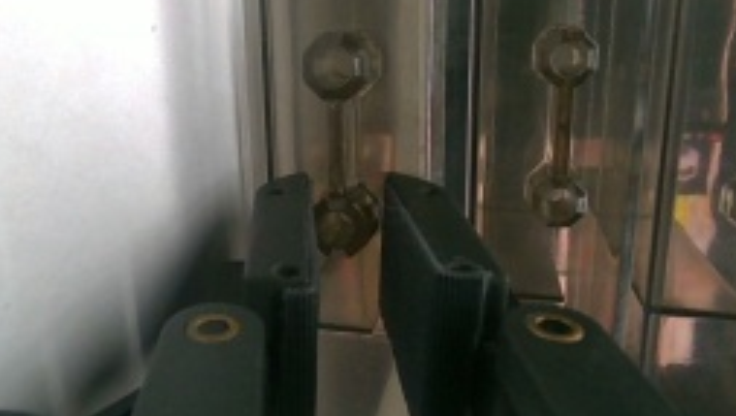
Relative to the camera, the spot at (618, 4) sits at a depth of 97mm.
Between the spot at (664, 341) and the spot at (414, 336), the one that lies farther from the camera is the spot at (664, 341).
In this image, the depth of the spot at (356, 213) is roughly 97mm.
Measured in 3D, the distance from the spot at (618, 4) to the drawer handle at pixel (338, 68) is 42mm.
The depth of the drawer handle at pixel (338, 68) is 93mm.
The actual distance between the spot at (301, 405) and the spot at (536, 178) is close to 56mm.
